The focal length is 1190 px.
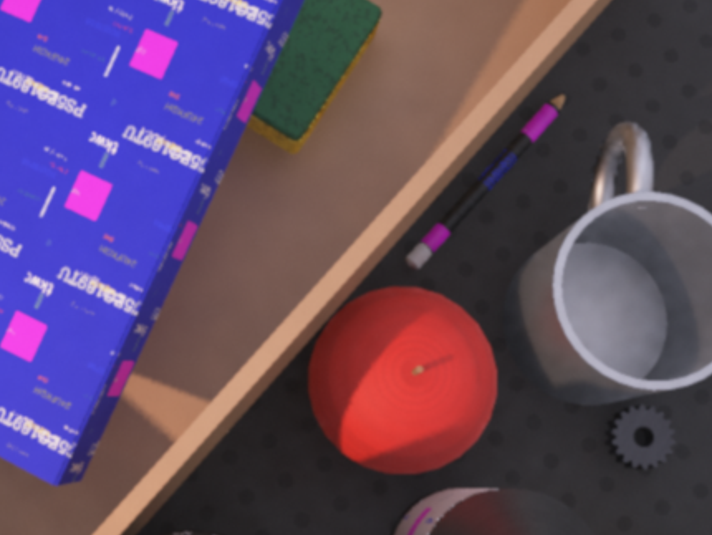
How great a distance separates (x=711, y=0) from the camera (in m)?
0.554

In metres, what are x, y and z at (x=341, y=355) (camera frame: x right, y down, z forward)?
(-0.005, 0.033, 0.448)

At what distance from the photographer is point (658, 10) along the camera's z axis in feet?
1.807

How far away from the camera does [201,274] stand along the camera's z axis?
0.504 m

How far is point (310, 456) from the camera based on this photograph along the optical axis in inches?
19.60

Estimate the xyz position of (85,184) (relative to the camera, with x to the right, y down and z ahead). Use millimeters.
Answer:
(-92, -28, 401)

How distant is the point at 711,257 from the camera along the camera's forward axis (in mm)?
466

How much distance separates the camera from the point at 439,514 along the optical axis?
41.7 cm

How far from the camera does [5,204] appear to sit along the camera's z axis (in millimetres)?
404

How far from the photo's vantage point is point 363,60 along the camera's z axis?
52.9 centimetres

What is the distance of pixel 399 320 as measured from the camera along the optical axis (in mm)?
448
